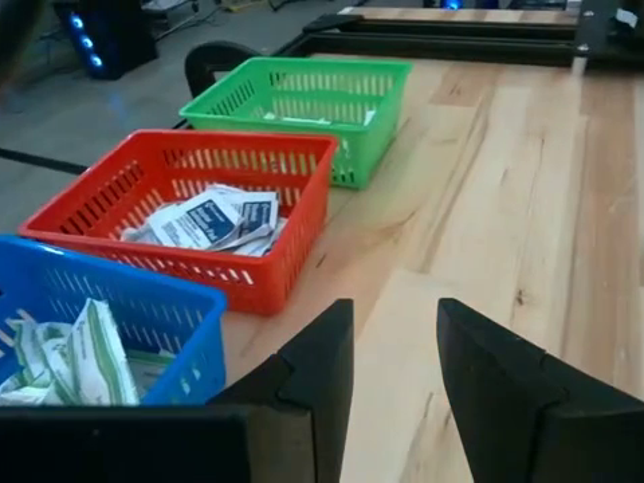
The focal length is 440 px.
Quick one: lateral offset from the jaws to the red basket near column 160, row 168?
[A] right by 156 millimetres
[B] left by 156 millimetres
=> [B] left by 156 millimetres
Quick one: lateral offset from the jaws to the blue basket near column 16, row 274?
[A] left by 197 millimetres
[B] right by 197 millimetres
=> [A] left by 197 millimetres
Would moving the gripper 400 millimetres in its pointing direction leave it still before the red basket near column 160, row 168?
[A] No
[B] Yes
=> [A] No
How far ahead of the fingertips, along the approach axis, is the blue basket near column 16, row 274?
[A] 17 millimetres
[B] 61 millimetres
[C] 118 millimetres
[D] 32 millimetres
=> [C] 118 millimetres
